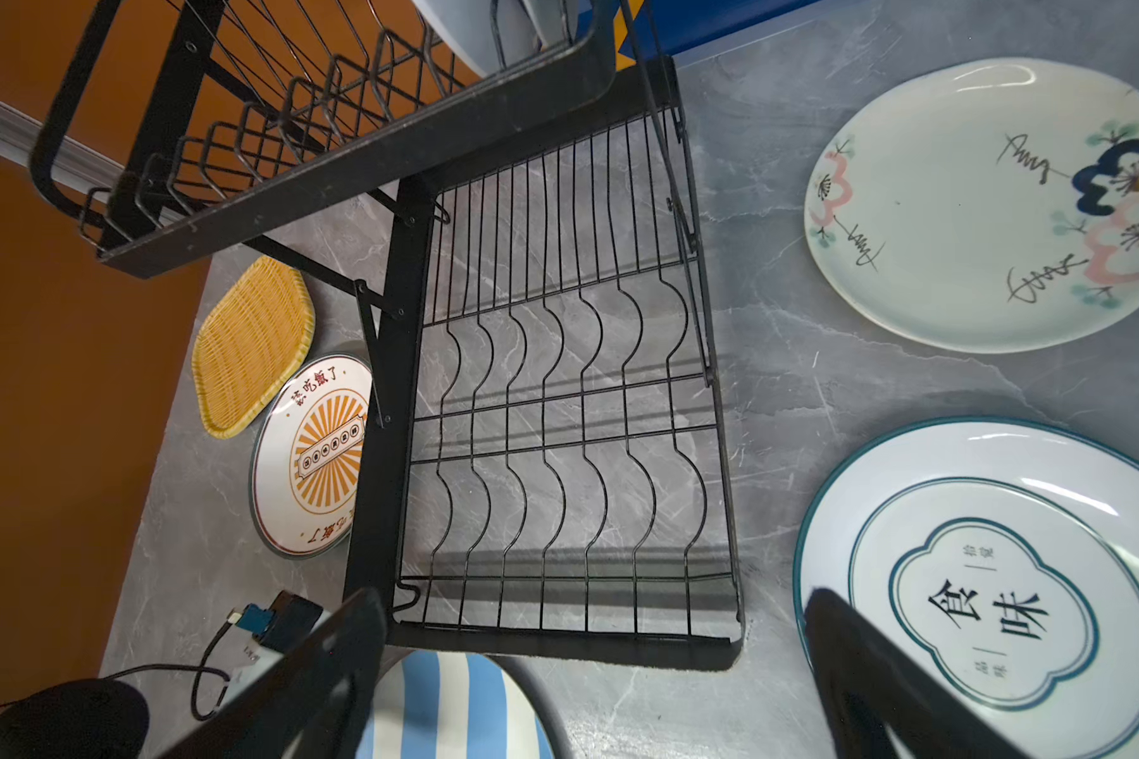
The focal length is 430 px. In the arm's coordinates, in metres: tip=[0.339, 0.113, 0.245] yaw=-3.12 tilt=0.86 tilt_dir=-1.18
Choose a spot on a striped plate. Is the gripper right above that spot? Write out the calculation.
Striped plate: pixel (449, 707)
Where the gripper would land: (717, 545)
Gap right in the picture ≈ -0.221 m
Gap up in the picture ≈ -0.116 m
Picture right, in the arm's axes = (cos(yaw), sin(yaw)) = (cos(-3.12), sin(-3.12)) = (-1.000, -0.022)
Picture up, in the arm's axes = (-sin(yaw), cos(yaw)) = (0.022, -1.000)
Move = gap right * picture right + gap up * picture up = -0.221 * (-1.000, -0.022) + (-0.116) * (0.022, -1.000) = (0.218, 0.121) m
Target = tip + move = (0.339, 0.113) + (0.218, 0.121) = (0.557, 0.234) m
Length of the move = sqrt(0.218^2 + 0.121^2) = 0.249 m
Lined up (within 0.02 m)? 0.249 >= 0.02, so no
